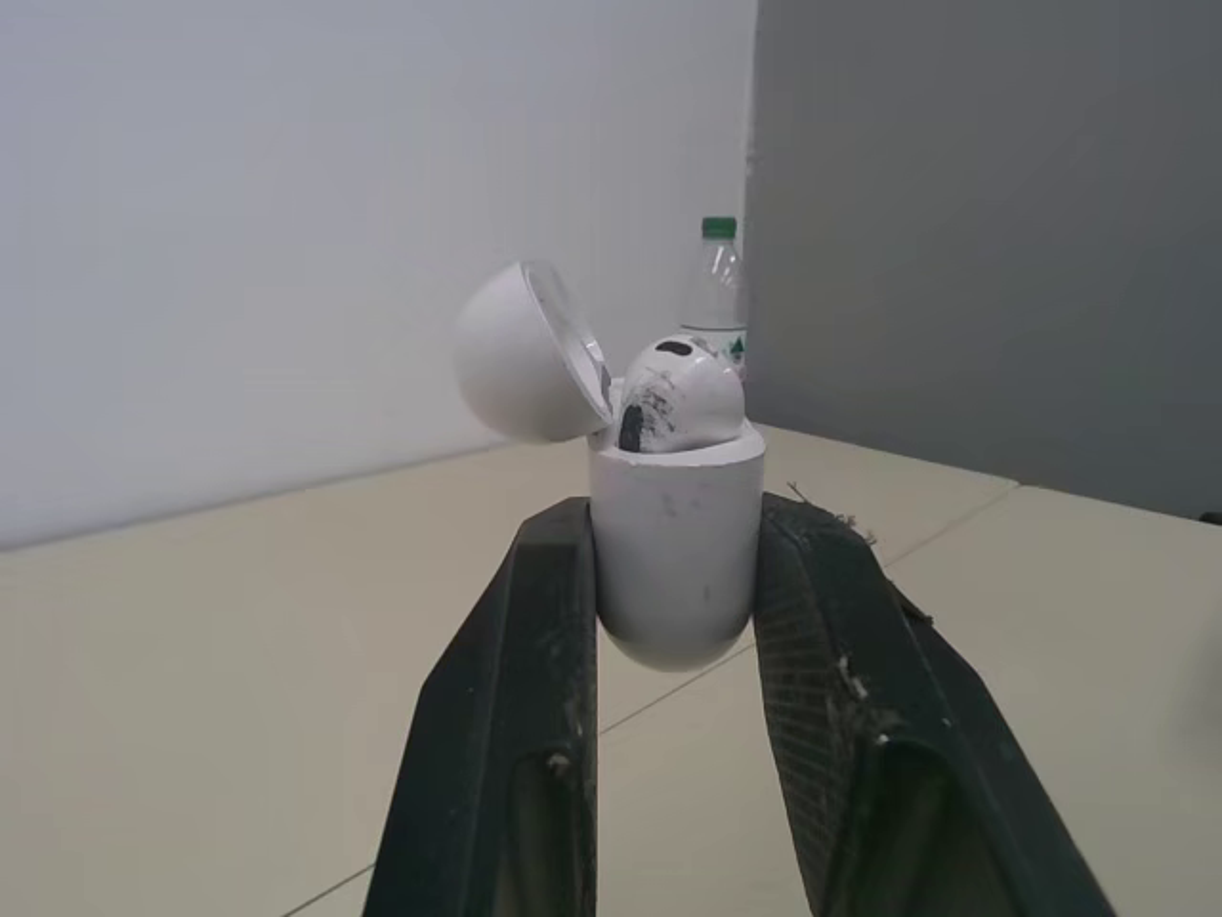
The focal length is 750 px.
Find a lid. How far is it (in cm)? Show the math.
Position in the image: (527, 358)
Endpoints: (487, 283), (565, 439)
Size in the image = √((565 - 487)² + (439 - 283)²) = 174 px
Real size ≈ 1.8 cm
Distance = focal length × real size / size in the image = 750 × 1.8 / 174 = 7.8 cm
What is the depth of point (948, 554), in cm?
50.4
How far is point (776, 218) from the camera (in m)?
0.866
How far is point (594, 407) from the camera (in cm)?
8.0
